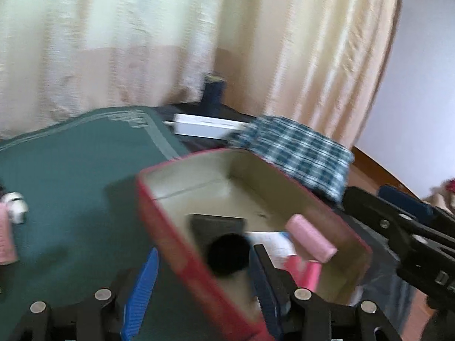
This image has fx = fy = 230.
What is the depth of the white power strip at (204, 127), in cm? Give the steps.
True span: about 12.5 cm
Opposite edges: (174, 123), (234, 131)
Apparent span = sqrt((234 - 174)^2 + (131 - 123)^2) = 61 px
Depth = focal length * true span / apparent span = 230 * 12.5 / 61 = 47.1 cm
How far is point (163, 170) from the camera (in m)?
0.274
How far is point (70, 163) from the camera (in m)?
0.333
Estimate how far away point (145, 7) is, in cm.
35.9
